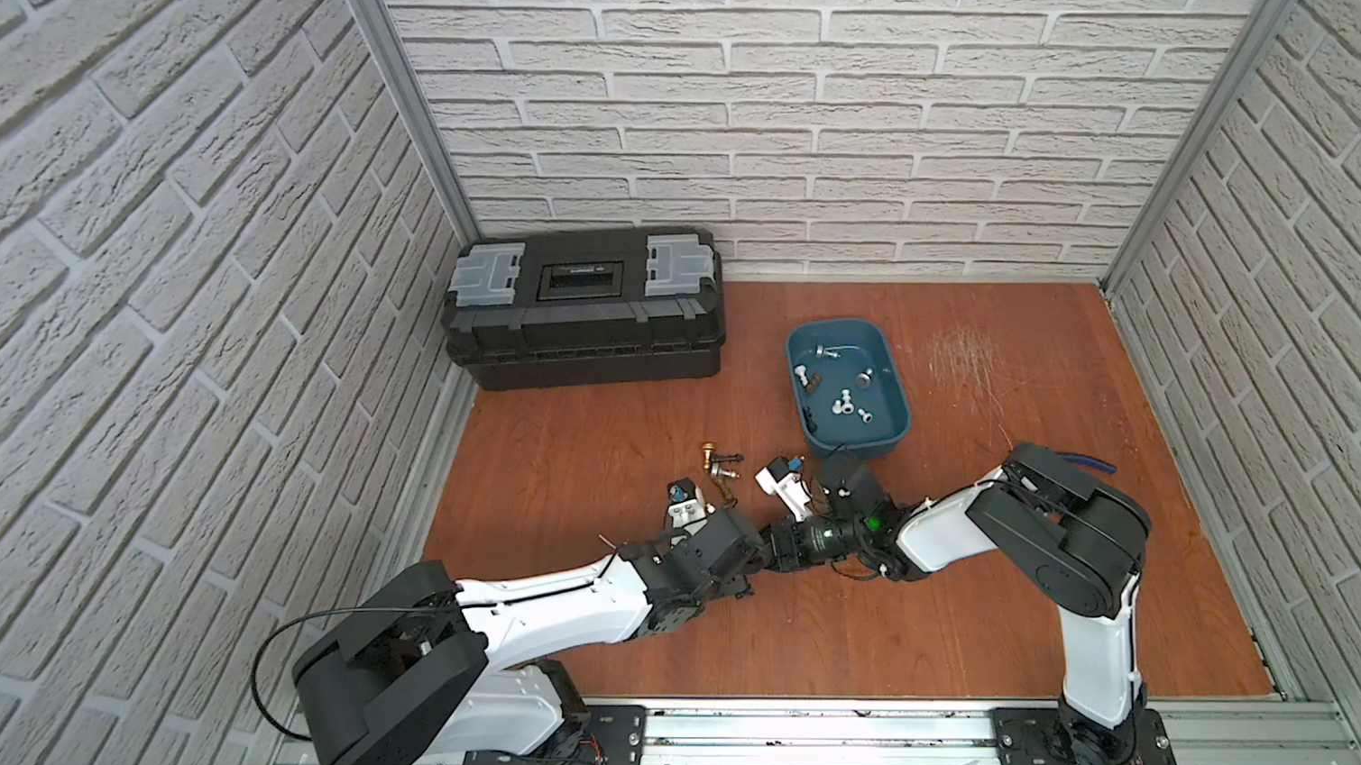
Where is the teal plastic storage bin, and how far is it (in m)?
(853, 397), 1.057 m
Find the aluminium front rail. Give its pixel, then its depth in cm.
(744, 747), 76.7 cm
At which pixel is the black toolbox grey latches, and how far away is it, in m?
(537, 307), 0.948 m
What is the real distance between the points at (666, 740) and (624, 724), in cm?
5.4
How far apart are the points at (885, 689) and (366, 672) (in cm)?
58.2
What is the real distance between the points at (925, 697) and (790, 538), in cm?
25.2
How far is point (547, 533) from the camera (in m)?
0.923
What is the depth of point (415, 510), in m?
0.988
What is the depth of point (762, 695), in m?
0.790
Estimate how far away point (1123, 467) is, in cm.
99.1
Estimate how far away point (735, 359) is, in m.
1.110
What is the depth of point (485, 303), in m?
0.937
